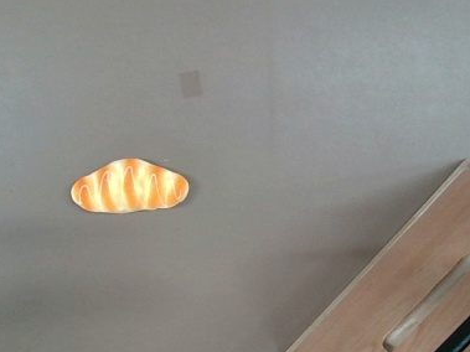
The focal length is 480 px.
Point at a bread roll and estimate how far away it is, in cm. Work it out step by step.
Location: (129, 187)
Opposite edges: (73, 185), (189, 185)
Size in pixels = 189 - 73 = 116 px
True size ≈ 13.2 cm
Depth = focal length · true size / size in pixels = 480 · 13.2 / 116 = 54.6 cm
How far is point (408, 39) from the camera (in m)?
0.547
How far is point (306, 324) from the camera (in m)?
0.597
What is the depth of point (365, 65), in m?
0.552
